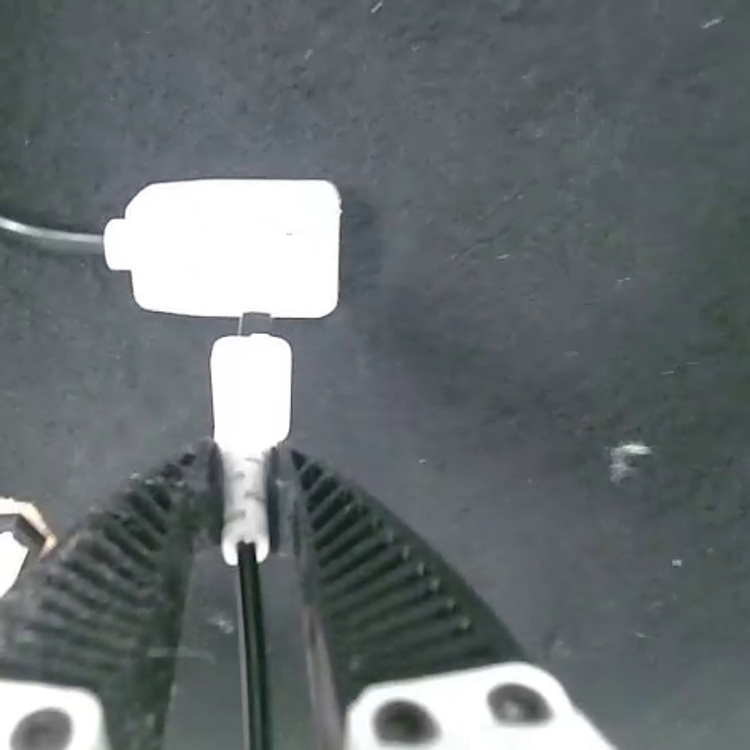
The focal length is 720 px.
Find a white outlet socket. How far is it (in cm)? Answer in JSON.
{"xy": [234, 248], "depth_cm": 16.7}
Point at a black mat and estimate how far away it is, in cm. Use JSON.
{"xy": [580, 191], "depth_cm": 17.5}
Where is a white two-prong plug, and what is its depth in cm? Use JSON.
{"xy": [250, 391], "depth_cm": 12.9}
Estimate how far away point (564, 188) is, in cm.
17.5
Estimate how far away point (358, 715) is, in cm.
7.4
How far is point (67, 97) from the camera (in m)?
0.170
